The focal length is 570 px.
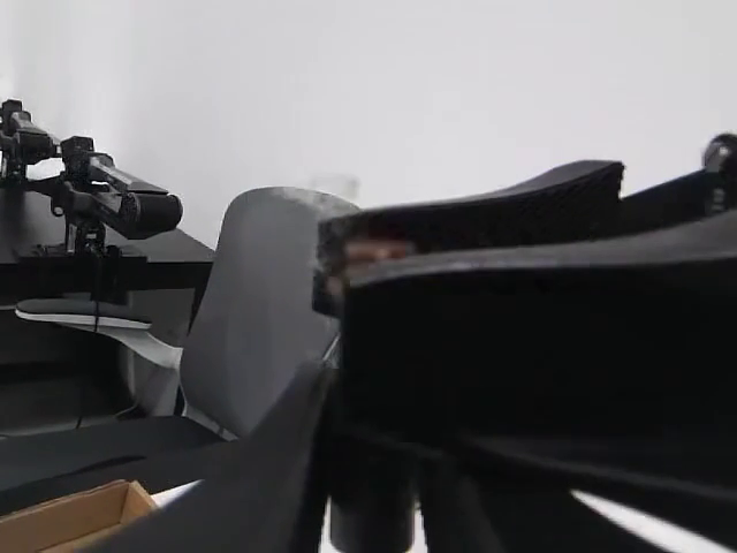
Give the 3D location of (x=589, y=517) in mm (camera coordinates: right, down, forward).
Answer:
(26, 31, 67)

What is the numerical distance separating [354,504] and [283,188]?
1122mm

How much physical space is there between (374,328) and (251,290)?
3.597 ft

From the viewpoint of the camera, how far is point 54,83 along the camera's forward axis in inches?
90.53

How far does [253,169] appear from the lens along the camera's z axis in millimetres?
1315

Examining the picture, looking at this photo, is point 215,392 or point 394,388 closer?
point 394,388

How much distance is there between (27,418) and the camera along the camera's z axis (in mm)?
1773

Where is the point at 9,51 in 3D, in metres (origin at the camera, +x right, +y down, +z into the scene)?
(-1.662, -0.928, 2.650)

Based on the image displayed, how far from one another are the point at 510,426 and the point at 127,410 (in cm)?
207.3

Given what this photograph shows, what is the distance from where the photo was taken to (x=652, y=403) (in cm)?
7.0

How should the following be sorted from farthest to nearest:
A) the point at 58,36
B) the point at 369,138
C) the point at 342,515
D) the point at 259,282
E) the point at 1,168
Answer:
the point at 58,36, the point at 1,168, the point at 259,282, the point at 369,138, the point at 342,515

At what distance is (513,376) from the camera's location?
0.227 ft

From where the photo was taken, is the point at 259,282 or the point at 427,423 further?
the point at 259,282

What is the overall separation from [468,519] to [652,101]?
683 millimetres

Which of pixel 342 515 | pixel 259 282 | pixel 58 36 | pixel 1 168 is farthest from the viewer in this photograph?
pixel 58 36

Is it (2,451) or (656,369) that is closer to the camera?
(656,369)

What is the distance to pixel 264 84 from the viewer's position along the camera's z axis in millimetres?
1260

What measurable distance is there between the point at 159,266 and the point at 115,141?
754mm

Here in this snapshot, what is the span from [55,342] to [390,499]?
8.334ft

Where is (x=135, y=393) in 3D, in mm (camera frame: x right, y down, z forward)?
(-797, 482, 1949)

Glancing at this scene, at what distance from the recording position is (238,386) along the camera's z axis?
1086 millimetres

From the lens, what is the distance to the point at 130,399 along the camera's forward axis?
1.973 meters

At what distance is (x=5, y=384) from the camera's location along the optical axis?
193.1cm
